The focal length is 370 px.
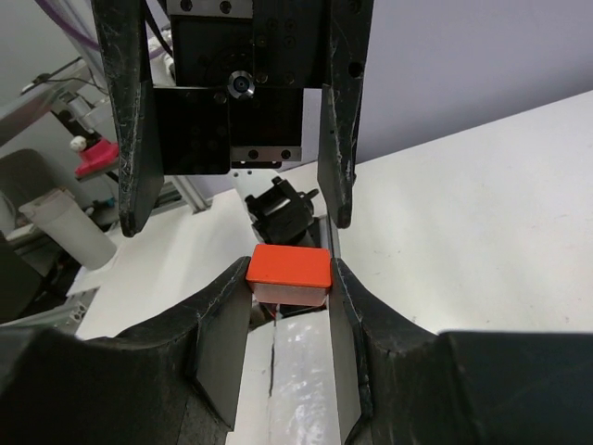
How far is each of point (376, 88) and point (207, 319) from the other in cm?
71.7

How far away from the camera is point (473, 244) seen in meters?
0.504

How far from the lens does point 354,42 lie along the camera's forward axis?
0.182 metres

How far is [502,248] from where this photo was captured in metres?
0.482

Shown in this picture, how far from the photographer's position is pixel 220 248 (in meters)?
0.711

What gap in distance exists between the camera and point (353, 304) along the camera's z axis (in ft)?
0.309

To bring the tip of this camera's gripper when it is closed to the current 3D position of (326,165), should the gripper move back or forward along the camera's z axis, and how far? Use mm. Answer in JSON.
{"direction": "forward", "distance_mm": 40}

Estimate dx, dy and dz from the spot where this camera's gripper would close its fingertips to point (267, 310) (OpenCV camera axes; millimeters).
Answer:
(-51, 118, 403)

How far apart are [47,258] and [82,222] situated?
7.979 feet

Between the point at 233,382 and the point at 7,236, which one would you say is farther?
the point at 7,236

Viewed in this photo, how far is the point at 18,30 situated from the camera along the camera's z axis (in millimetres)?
1874

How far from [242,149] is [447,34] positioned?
0.610m

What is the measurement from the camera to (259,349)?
1.641ft

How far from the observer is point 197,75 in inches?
8.00

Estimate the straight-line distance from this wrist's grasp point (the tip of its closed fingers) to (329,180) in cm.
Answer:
5.3

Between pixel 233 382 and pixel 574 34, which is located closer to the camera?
pixel 233 382

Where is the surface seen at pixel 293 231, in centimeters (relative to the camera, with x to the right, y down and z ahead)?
(-1.6, 1.6, 50.3)

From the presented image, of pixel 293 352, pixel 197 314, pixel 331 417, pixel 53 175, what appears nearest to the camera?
pixel 197 314

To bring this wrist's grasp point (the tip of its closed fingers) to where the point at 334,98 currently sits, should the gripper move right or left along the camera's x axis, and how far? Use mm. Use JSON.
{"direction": "right", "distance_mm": 20}

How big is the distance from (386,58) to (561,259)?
1.501 feet

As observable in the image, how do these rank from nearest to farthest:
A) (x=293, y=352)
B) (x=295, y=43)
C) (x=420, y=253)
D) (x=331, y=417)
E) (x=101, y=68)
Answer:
(x=295, y=43), (x=331, y=417), (x=293, y=352), (x=420, y=253), (x=101, y=68)

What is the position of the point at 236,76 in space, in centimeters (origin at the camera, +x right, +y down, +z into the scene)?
(-3.8, -8.0, 20.3)

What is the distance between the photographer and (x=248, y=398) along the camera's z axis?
453 millimetres

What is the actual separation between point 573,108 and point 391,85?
0.325 metres

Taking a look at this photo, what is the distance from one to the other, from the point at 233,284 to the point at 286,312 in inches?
17.11

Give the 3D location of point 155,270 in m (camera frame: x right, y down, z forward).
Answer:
(-0.305, 0.103, 0.739)

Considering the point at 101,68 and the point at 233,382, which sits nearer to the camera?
the point at 233,382
